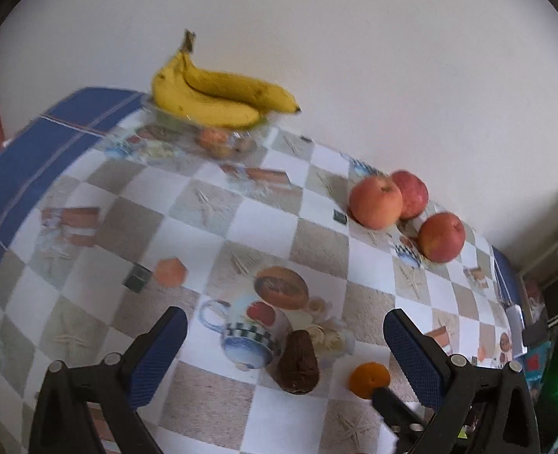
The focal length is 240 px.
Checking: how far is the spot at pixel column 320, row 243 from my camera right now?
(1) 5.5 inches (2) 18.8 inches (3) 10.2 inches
3
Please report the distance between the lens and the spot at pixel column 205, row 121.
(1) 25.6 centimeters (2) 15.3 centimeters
1
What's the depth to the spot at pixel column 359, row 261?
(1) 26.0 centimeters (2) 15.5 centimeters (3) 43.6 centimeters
1
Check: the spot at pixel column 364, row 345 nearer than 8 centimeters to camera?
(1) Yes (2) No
2
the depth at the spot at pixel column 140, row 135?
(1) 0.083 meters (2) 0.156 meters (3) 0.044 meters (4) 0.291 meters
4
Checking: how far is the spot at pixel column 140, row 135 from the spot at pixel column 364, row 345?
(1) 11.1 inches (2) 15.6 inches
2
